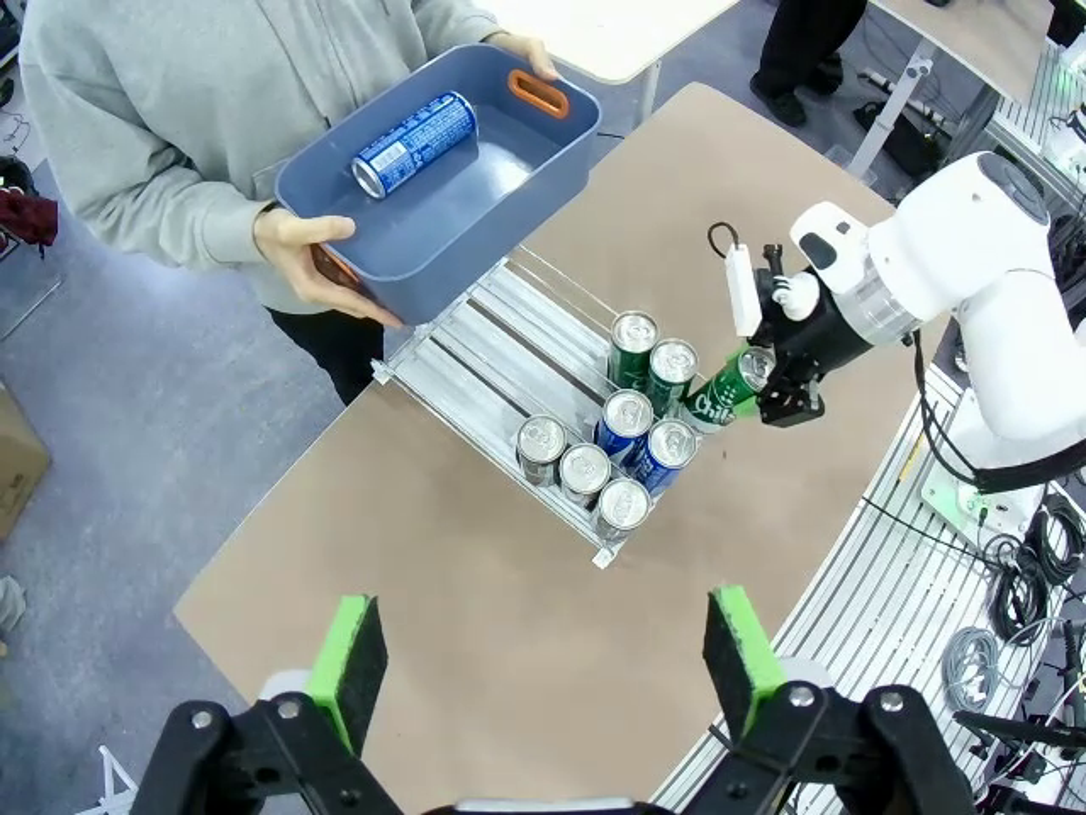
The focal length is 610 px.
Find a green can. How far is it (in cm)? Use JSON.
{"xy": [710, 408], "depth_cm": 62.5}
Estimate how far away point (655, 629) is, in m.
0.678
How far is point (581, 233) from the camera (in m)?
0.850
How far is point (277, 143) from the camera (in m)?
0.544
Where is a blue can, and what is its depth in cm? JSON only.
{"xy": [438, 126], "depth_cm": 56.8}
